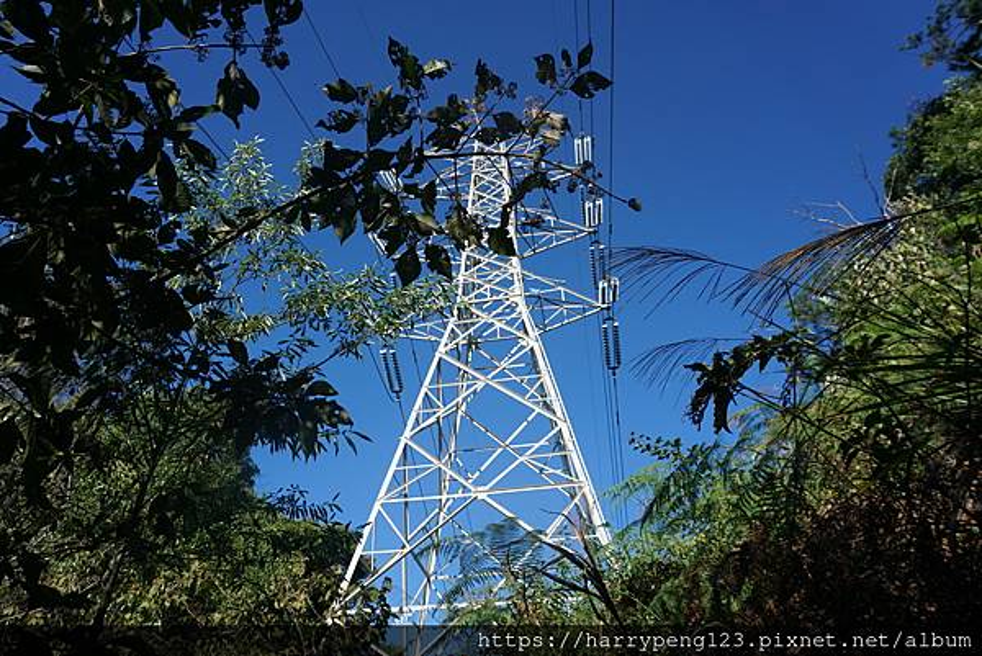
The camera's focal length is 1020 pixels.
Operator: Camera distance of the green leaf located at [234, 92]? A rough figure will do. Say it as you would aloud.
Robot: one hundred twenty-four centimetres
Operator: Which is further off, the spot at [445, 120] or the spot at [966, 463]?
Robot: the spot at [445, 120]
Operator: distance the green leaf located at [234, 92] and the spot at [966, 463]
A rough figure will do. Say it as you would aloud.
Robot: ninety-three centimetres
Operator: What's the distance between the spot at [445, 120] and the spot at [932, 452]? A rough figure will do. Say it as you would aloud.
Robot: sixty-nine centimetres
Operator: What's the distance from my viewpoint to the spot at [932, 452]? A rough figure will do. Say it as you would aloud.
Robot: one hundred ten centimetres
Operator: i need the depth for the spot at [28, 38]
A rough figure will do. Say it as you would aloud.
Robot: one hundred nine centimetres
